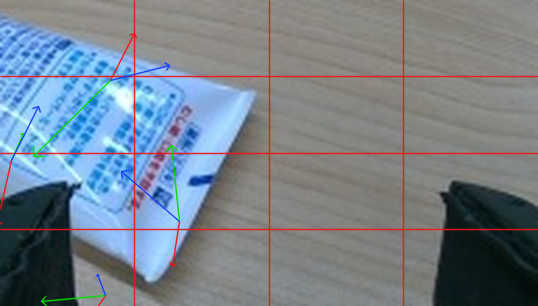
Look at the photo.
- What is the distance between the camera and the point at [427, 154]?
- 17.0 centimeters
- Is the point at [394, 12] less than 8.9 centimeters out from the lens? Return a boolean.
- false
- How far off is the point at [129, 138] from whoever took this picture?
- 14.9 centimeters
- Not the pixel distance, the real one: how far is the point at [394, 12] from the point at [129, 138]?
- 10.2 centimeters
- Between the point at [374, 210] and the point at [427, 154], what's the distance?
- 2.4 centimeters
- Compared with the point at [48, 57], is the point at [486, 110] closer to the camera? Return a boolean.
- false
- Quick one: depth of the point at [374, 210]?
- 15.9 centimeters
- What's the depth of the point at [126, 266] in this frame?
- 14.5 centimeters
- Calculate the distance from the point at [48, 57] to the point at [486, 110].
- 12.2 centimeters
